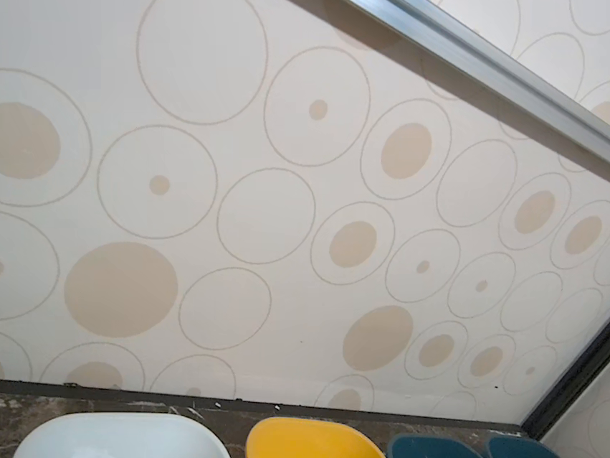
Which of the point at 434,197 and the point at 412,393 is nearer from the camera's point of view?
the point at 434,197

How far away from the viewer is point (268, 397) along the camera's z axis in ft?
2.01

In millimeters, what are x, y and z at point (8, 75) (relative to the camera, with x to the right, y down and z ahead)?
(-216, -104, 359)

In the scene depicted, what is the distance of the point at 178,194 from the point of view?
44.6cm

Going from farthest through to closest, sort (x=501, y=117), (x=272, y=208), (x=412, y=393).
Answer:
(x=412, y=393) → (x=501, y=117) → (x=272, y=208)

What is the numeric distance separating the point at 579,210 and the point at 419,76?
32.7 centimetres

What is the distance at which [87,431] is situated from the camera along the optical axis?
371mm

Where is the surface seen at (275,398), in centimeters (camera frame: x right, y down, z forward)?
(-3.9, 21.0, 62.0)

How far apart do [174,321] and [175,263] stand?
0.07 meters

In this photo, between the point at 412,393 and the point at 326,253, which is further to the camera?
the point at 412,393

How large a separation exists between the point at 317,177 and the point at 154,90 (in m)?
0.17

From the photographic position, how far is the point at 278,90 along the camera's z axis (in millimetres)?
433

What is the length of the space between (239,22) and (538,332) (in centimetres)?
63.2

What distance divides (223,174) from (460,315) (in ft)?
1.31

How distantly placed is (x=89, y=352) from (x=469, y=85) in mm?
464

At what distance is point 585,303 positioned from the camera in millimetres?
752

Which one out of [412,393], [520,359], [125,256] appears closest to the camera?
[125,256]

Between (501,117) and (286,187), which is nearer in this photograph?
(286,187)

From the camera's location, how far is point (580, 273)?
71.1cm

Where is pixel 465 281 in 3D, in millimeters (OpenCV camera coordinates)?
(215, 68, 641)

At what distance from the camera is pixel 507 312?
0.70 meters

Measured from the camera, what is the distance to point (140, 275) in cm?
47.1

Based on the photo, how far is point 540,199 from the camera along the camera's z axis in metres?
0.61
